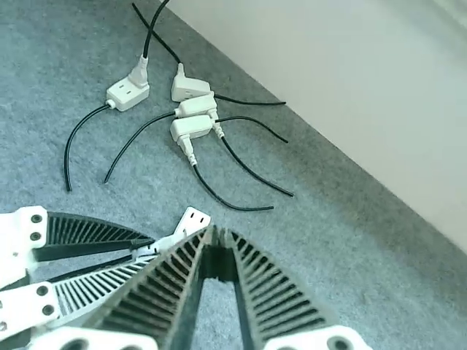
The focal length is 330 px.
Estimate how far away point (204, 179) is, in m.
0.413
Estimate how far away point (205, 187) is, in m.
0.408
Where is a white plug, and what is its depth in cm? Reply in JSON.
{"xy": [185, 87], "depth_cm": 43.0}
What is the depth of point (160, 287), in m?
0.090
